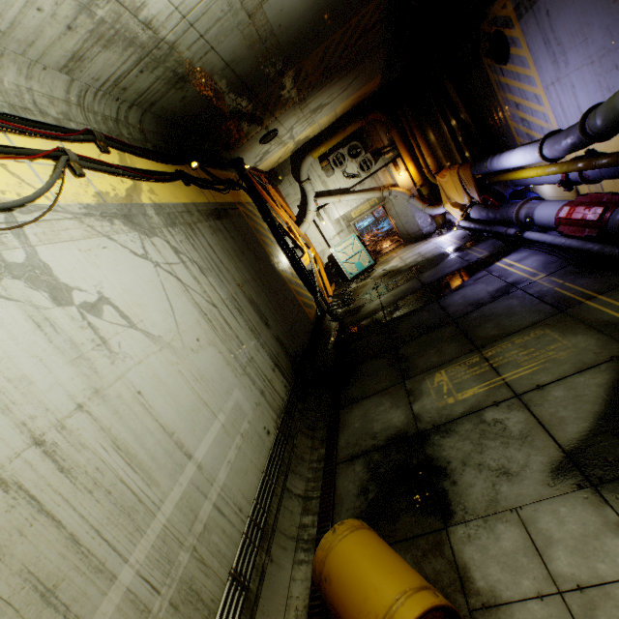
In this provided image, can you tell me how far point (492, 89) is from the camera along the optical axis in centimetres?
939

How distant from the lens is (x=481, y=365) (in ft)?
17.7

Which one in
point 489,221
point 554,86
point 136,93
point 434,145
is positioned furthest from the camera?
point 434,145

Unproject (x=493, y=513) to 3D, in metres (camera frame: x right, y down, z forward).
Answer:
(1.97, 2.17, 3.30)

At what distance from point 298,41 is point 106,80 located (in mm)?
4404

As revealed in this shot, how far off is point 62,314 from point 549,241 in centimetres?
938

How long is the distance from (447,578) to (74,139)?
7093 mm

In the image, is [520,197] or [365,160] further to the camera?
[365,160]

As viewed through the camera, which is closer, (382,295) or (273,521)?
(273,521)

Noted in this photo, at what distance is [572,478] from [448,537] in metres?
1.41

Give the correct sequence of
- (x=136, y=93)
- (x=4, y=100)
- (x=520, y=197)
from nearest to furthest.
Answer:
(x=4, y=100) → (x=136, y=93) → (x=520, y=197)

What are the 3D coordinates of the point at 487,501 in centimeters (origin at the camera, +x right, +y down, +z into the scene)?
(198, 213, 344)

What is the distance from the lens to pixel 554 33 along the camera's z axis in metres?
6.44

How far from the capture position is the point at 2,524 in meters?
2.07

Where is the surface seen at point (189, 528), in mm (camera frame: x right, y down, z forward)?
(-1237, 2251, 3180)

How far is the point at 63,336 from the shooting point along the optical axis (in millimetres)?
3021

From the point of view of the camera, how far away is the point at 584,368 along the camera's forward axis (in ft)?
13.8

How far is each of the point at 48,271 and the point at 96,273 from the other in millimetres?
524

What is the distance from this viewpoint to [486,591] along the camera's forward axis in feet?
9.16

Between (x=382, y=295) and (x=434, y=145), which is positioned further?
(x=434, y=145)

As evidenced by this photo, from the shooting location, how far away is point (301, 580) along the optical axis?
12.5 feet

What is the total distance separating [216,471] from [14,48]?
18.5ft

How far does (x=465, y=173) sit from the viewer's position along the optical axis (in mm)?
11203
